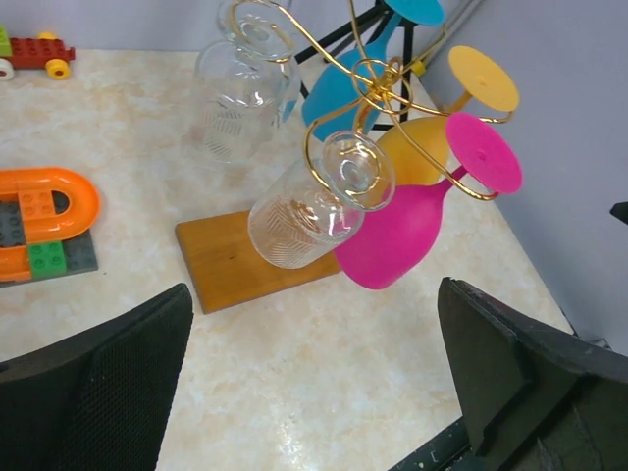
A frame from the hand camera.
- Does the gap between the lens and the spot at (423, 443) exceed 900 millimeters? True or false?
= False
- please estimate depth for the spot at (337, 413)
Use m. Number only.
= 0.538
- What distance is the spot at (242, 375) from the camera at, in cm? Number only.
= 51.0
